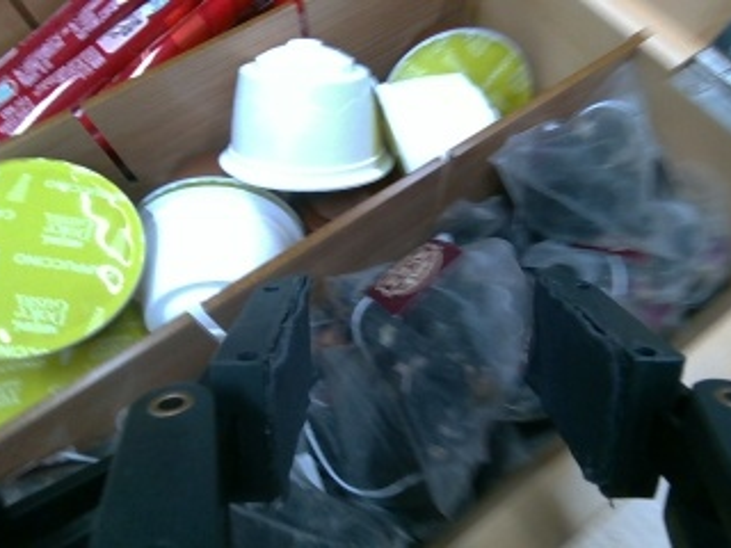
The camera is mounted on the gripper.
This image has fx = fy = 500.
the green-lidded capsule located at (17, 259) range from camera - 119 millimeters
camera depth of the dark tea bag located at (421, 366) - 113 millimeters
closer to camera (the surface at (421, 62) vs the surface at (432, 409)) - the surface at (432, 409)
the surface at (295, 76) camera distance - 133 millimeters
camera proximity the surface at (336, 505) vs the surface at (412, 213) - the surface at (336, 505)
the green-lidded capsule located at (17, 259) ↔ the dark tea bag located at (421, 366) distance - 99 millimeters
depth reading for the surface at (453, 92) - 147 millimeters
